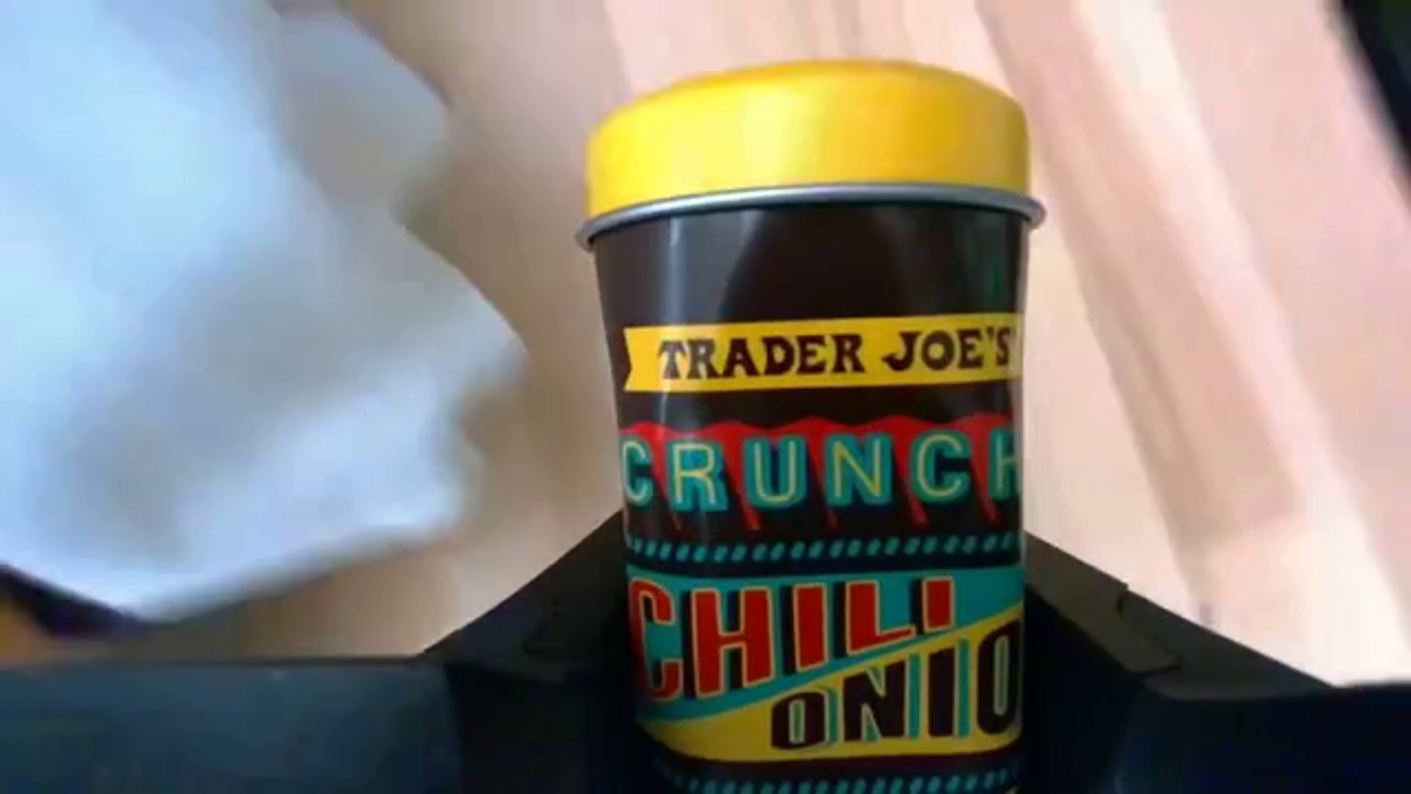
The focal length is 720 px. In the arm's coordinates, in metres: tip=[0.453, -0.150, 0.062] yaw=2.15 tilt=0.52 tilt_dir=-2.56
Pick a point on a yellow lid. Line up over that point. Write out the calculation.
Yellow lid: pixel (810, 137)
Spot straight below the gripper: (777, 527)
Gap right in the image: about -0.002 m
Gap up in the image: about 0.032 m
Image right, in the arm's axes = (cos(yaw), sin(yaw)) = (cos(2.15), sin(2.15)) = (-0.547, 0.837)
Image up, in the arm's axes = (-sin(yaw), cos(yaw)) = (-0.837, -0.547)
Move = gap right * image right + gap up * image up = -0.002 * (-0.547, 0.837) + 0.032 * (-0.837, -0.547) = (-0.026, -0.019) m
Goal = tip + move = (0.453, -0.150) + (-0.026, -0.019) = (0.427, -0.169) m
Length of the move = sqrt((-0.026)^2 + (-0.019)^2) = 0.032 m
Lined up before the move (within 0.02 m)? 0.032 >= 0.02, so no
